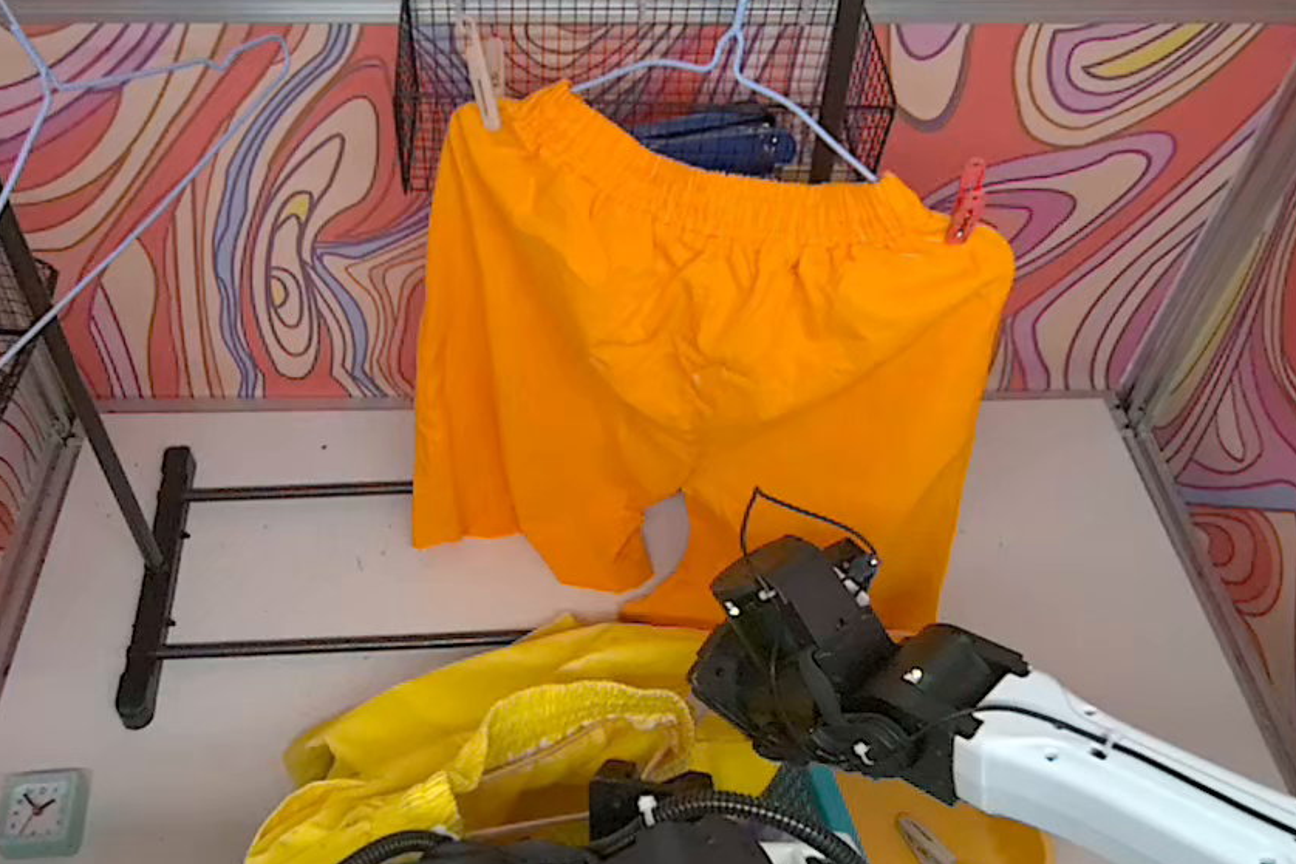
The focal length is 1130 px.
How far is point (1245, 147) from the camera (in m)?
1.033
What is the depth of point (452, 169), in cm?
81.9
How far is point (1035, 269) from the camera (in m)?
1.139
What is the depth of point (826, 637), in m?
0.620
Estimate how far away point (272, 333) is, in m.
1.195
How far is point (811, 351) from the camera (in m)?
0.766
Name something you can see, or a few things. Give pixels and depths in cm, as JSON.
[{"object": "grey clothespin in tray", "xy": [941, 863], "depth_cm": 87.4}, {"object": "beige clothespin", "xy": [489, 65], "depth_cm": 76.6}, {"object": "mint small clock", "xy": [48, 810], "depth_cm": 90.9}, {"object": "red clothespin", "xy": [978, 187], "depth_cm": 105.1}]
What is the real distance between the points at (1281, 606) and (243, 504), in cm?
98.8
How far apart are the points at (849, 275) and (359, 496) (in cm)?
57.6
